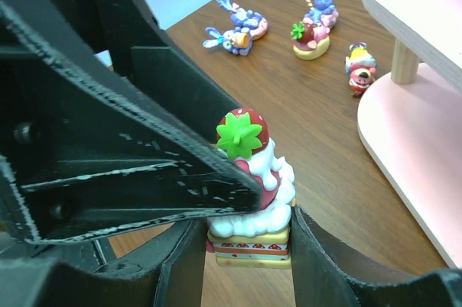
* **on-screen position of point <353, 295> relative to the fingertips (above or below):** below
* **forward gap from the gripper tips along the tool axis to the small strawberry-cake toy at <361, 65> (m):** 0.30
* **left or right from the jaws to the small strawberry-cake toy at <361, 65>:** right
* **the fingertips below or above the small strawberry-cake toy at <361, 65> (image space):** below
